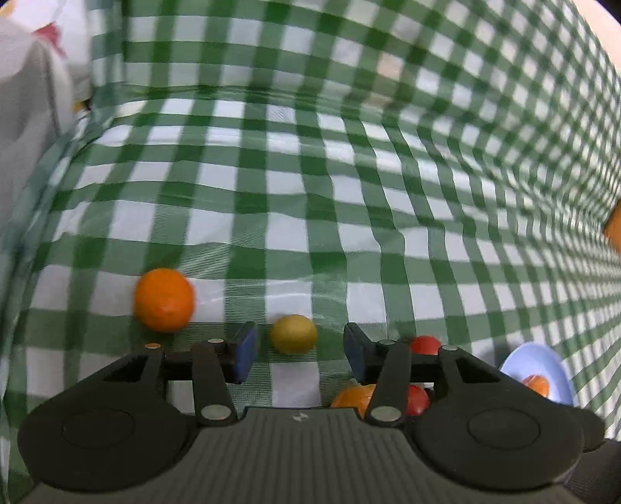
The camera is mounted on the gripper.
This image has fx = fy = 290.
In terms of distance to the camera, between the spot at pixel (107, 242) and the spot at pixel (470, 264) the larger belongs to the spot at pixel (470, 264).
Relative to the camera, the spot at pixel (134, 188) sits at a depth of 8.1 in.
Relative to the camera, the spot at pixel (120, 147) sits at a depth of 9.1 in.
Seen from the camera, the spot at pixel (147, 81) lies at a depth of 10.2 in.
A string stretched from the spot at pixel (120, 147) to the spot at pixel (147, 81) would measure 4.1 in.
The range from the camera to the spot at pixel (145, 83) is 10.2 in.
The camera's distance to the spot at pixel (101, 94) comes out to 8.3 in.
